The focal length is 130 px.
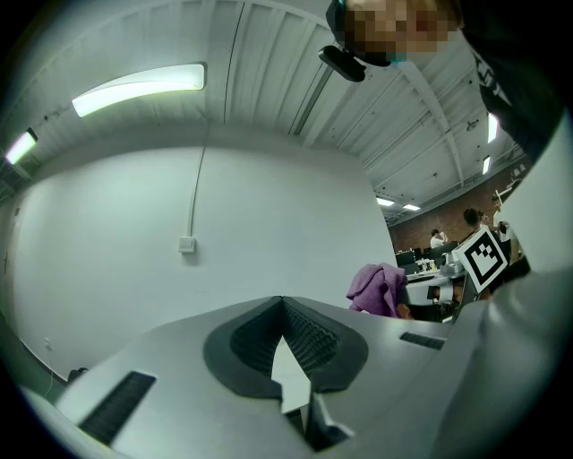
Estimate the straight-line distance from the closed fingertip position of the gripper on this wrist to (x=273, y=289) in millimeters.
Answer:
714

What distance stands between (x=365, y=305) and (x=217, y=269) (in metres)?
0.721

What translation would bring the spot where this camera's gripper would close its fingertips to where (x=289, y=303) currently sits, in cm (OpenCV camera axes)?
(-0.4, 0.4, -1.4)

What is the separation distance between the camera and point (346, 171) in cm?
142.6

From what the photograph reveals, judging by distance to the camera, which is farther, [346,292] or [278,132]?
[278,132]

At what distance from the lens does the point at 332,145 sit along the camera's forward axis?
1.528 m

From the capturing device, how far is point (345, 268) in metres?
0.971

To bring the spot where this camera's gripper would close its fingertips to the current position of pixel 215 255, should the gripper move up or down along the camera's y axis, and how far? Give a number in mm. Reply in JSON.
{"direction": "down", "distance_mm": 96}

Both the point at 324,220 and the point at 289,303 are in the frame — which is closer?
the point at 289,303

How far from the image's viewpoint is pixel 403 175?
212.9 cm

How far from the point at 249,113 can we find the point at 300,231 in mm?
1219

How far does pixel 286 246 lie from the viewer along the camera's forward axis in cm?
86.8

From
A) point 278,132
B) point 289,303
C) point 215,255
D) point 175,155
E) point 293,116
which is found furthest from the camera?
point 278,132

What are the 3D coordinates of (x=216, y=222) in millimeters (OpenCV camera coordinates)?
(-413, -36, 769)

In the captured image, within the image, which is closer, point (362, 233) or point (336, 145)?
point (362, 233)

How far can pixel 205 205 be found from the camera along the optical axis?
0.778 meters

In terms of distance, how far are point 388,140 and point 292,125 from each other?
1.358 meters

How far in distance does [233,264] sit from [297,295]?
16.93 inches

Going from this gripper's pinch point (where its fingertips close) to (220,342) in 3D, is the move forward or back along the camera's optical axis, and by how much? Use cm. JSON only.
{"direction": "back", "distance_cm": 6.2}

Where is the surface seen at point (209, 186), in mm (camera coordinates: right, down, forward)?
(-508, -282, 825)

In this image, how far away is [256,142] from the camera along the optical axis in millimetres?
1104

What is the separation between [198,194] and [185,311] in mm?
703

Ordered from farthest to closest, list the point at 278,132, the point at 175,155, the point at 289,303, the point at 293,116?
the point at 278,132 > the point at 293,116 > the point at 175,155 > the point at 289,303

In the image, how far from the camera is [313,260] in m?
0.903

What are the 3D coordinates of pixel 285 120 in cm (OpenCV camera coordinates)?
(0.8, -110.9, 117.1)

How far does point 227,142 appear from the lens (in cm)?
100.2

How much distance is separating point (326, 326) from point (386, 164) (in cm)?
270.9
